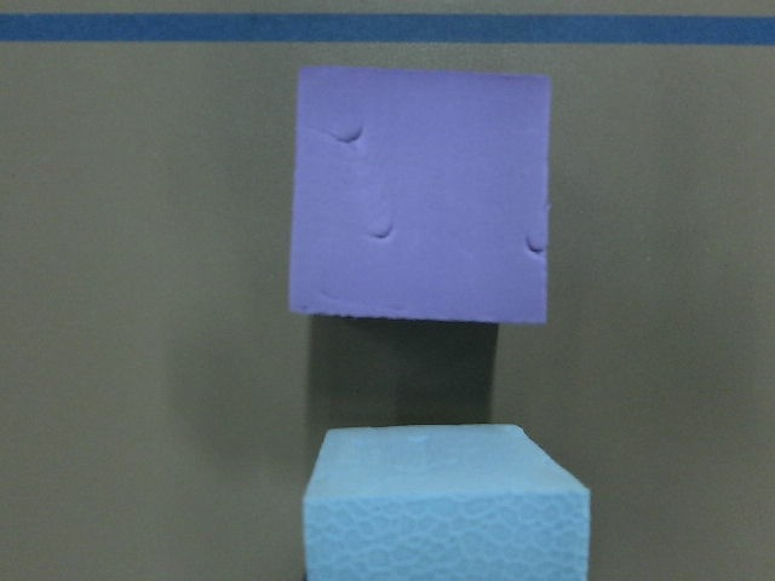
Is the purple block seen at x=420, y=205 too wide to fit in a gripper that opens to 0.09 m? no
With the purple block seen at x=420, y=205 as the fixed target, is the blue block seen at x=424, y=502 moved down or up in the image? up
